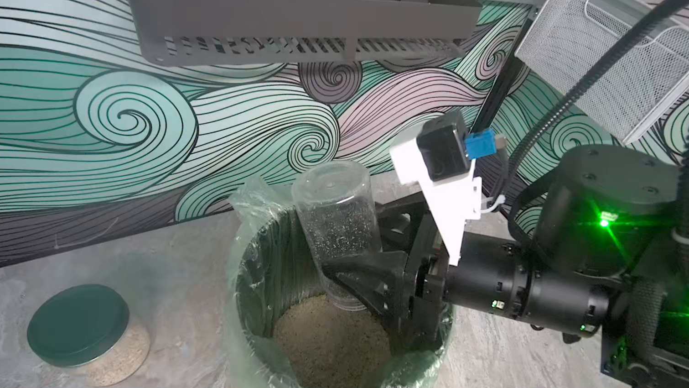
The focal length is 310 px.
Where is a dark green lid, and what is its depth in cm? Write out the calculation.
Position in the image: (80, 323)
Edge pixels: (57, 294), (98, 356)
Apparent size = sqrt((98 - 57)^2 + (356 - 294)^2) = 74 px
Physical size: about 8.4 cm
Distance from the camera = focal length * physical size / apparent size = 310 * 8.4 / 74 = 35.2 cm
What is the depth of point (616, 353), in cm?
19.4
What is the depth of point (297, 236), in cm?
33.9
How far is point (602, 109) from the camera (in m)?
0.54
